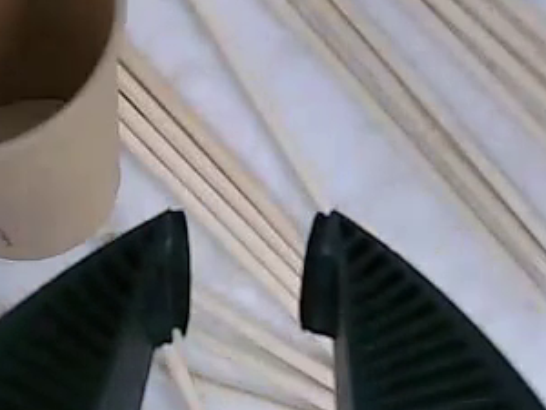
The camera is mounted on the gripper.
[request] For this photo, is the spot at pixel <40, 192> or the spot at pixel <22, 71> closer to the camera?
[reply] spot at pixel <40, 192>
[request] Quick one: depth of the spot at pixel <412, 13>? Measure in millimetres. Roughly is fine.
[reply] 252
[request] From this vantage point, how far off is the spot at pixel <270, 30>? Measure in millimetres. Roughly is fine.
[reply] 254
[request] What's the distance from my viewpoint to the spot at pixel <44, 17>? Measure in millimetres. Roughly is fine.
[reply] 216
[request] Please tell me the depth of the spot at pixel <237, 292> as seen from the camera. Measure in millimetres. Roughly is fine.
[reply] 266
[request] how far away is the spot at pixel <446, 42> from the camera in this shot
Measure in millimetres. Roughly is fine.
[reply] 253
